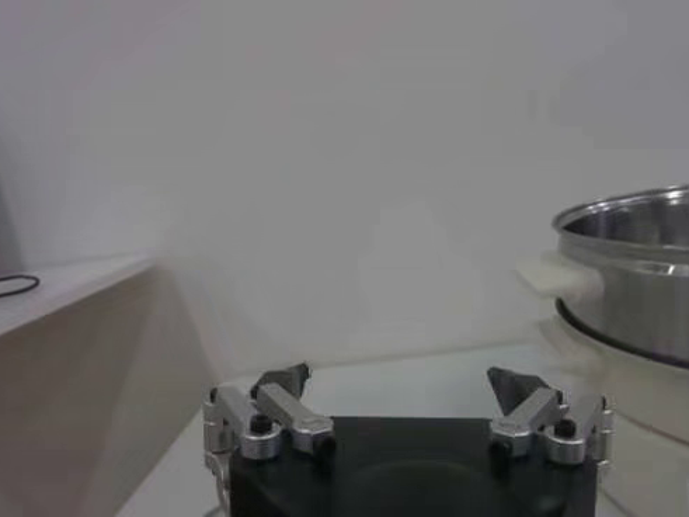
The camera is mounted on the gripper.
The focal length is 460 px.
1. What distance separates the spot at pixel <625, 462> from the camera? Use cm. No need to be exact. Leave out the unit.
31
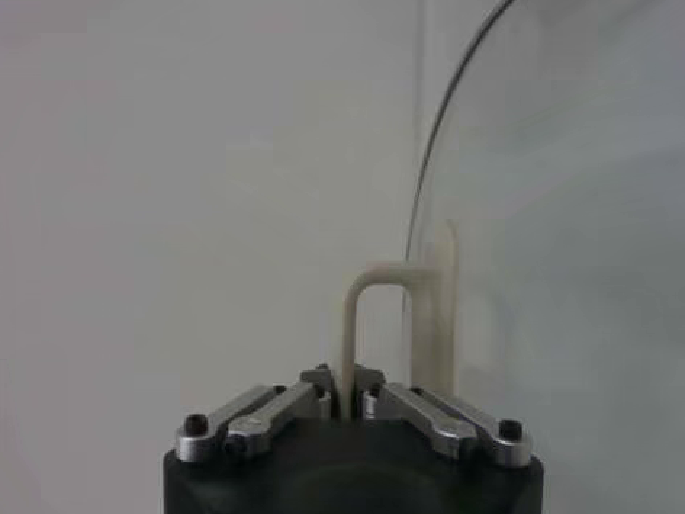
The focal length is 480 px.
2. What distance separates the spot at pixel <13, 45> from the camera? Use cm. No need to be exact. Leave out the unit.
48
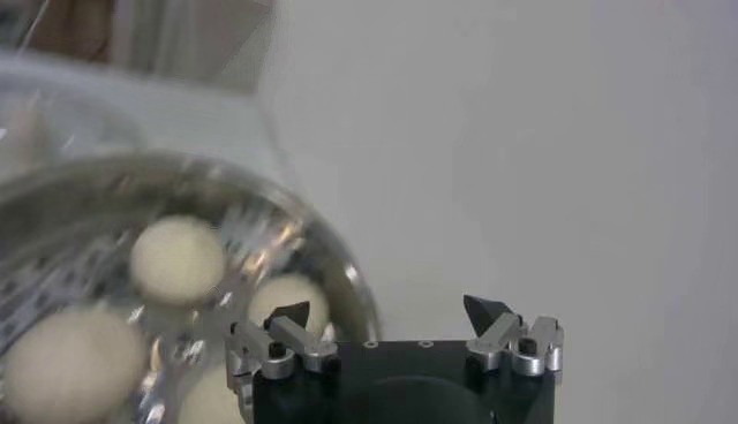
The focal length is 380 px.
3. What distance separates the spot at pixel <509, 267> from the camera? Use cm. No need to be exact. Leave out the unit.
42
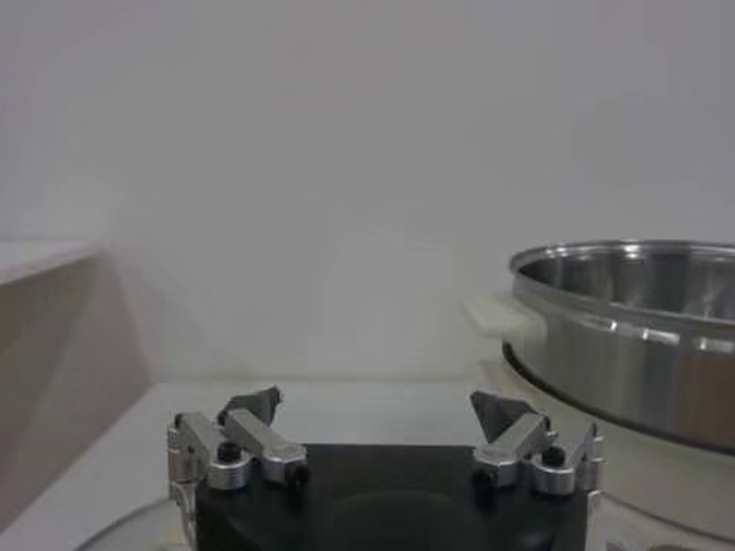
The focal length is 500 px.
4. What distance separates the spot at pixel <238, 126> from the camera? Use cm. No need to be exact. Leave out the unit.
65
